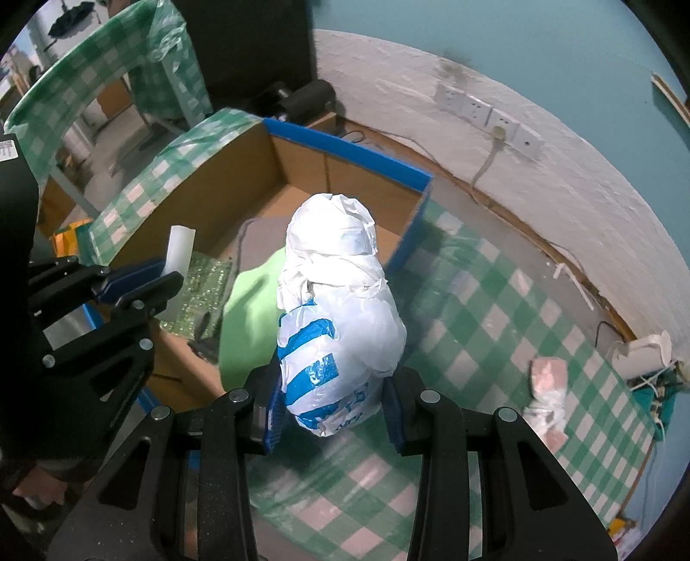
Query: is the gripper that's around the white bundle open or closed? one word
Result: open
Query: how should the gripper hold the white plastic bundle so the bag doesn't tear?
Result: gently, with a light squeeze
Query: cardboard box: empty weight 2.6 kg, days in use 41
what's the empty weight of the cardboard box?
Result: 2.6 kg
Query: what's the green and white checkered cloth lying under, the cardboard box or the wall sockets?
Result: the cardboard box
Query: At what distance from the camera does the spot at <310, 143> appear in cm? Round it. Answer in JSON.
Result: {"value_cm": 28}
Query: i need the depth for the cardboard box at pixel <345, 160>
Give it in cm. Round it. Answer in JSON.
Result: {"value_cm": 27}
